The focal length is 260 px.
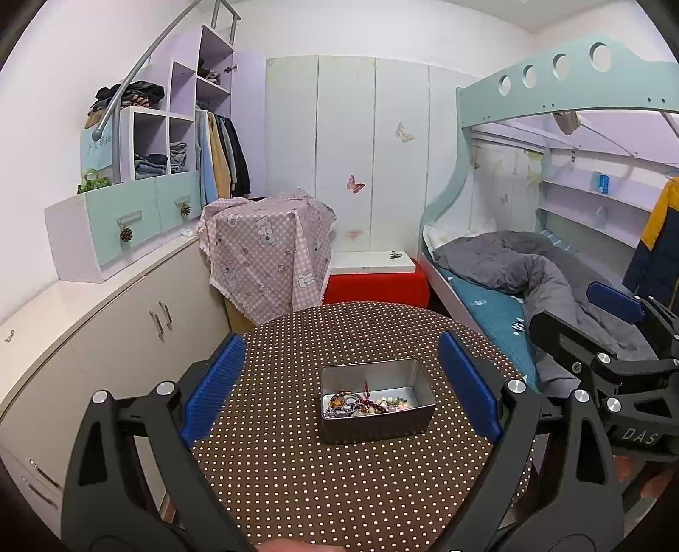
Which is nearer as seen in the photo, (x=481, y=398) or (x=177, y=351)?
(x=481, y=398)

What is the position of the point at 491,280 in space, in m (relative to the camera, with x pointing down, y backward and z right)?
(0.091, -1.215, 0.792)

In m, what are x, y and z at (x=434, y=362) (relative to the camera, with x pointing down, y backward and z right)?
(0.180, -0.429, 0.169)

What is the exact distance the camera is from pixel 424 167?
5.573 ft

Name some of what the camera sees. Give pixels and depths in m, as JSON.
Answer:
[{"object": "round table", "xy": [297, 480], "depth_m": 0.230}, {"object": "metal tin", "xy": [377, 401], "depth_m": 0.346}]

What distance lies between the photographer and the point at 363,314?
1.922ft

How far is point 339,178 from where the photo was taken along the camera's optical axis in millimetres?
1730

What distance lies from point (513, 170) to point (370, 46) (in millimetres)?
1432

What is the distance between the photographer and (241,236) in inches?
44.34

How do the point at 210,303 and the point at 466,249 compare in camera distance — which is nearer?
the point at 210,303

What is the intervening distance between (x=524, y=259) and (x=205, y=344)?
1.571 meters

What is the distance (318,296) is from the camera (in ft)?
3.831

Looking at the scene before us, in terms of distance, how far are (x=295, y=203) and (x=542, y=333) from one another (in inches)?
51.76

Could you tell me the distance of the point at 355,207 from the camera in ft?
5.922

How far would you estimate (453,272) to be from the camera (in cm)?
142.9

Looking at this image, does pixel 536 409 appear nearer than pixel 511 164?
Yes

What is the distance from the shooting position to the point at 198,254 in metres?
1.042

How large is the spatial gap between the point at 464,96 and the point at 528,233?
1069 mm
